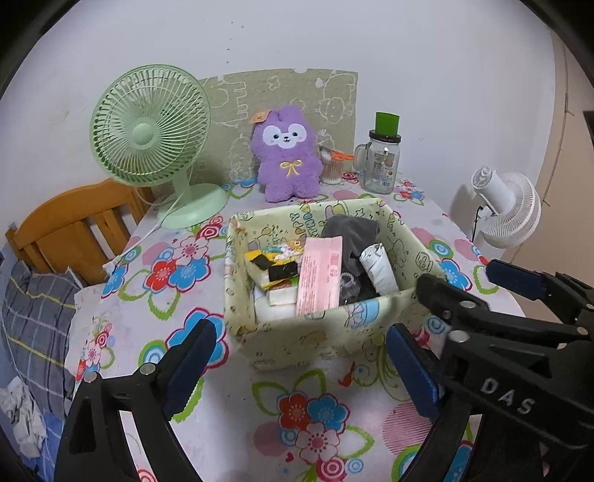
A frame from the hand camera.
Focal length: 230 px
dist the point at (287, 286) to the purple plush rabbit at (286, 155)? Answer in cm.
30.1 centimetres
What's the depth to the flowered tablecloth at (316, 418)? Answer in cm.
18.2 centimetres
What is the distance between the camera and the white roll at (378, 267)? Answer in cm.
20.7 centimetres
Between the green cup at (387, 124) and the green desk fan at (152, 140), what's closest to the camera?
the green desk fan
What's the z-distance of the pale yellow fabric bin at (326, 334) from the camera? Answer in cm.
16.2 centimetres
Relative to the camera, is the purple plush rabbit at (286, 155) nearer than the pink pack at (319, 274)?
nope
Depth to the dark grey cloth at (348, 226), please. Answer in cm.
24.2 centimetres
